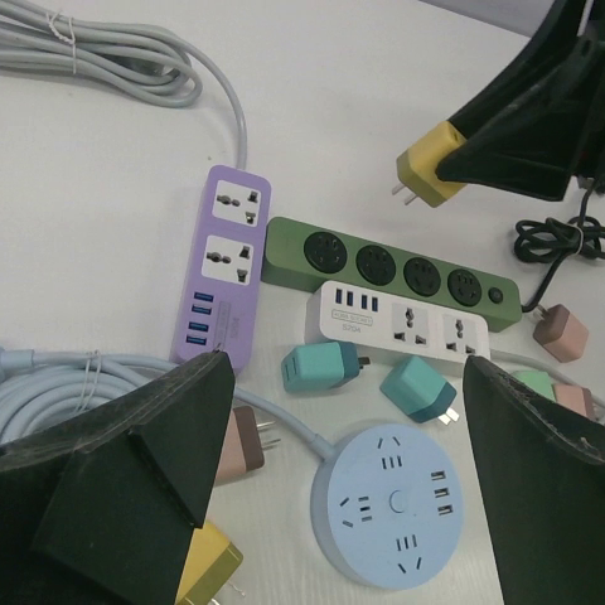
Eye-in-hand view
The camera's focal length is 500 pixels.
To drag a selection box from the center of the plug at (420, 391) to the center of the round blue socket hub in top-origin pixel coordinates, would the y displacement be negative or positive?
positive
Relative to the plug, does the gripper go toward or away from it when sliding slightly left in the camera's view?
away from
